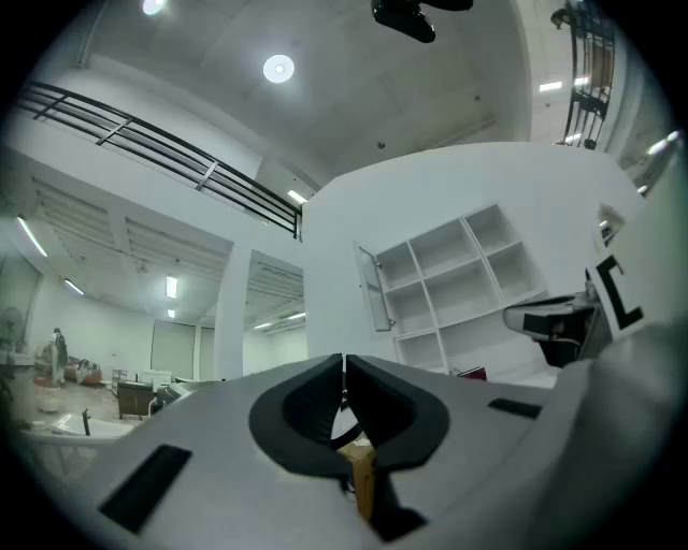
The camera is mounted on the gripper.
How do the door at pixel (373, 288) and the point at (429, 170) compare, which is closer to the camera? door at pixel (373, 288)
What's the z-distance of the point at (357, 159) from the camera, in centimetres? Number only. 396
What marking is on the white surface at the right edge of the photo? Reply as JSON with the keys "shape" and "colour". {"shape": "angular bracket-like lines", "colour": "black"}
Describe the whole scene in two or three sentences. A wide fisheye view looks up past a gripper into a tall, mostly white indoor space with ceiling lights and an upper level edged by a dark railing. A white shelving unit stands against the wall on the right. On the left, an open area holds furniture and assorted items, with what looks like a person standing farther back.
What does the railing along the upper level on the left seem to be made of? It seems to be made of dark-painted metal.
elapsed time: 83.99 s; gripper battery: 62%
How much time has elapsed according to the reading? 83.99 s
